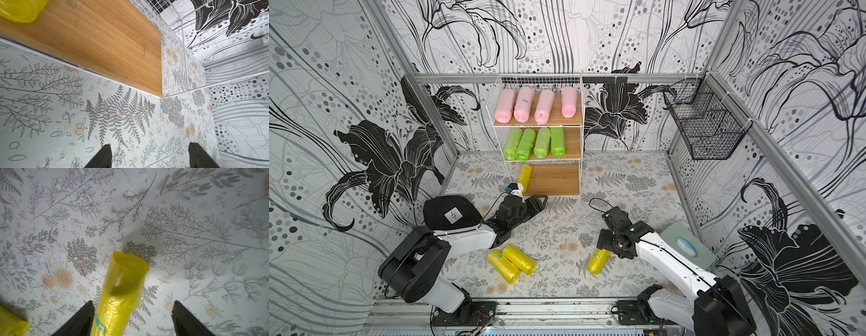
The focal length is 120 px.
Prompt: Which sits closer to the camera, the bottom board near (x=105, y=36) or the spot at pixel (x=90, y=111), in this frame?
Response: the spot at pixel (x=90, y=111)

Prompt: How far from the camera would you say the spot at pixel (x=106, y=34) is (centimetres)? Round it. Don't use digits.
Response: twenty-one centimetres

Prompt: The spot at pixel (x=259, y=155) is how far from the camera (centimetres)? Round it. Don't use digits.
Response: forty-eight centimetres

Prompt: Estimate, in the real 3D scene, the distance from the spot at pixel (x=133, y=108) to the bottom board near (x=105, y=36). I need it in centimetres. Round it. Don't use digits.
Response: thirteen centimetres

